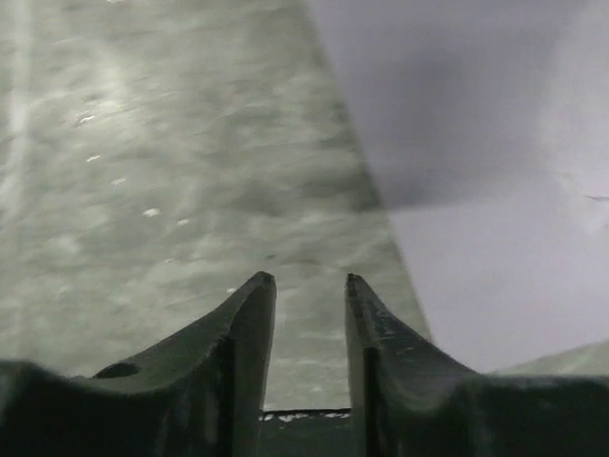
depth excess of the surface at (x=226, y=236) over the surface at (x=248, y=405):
63mm
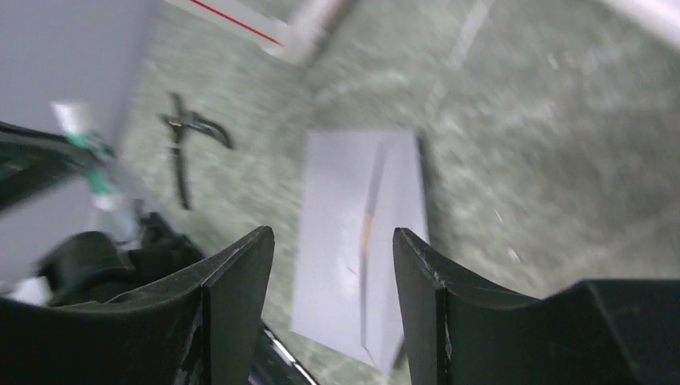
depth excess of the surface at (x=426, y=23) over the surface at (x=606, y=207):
73mm
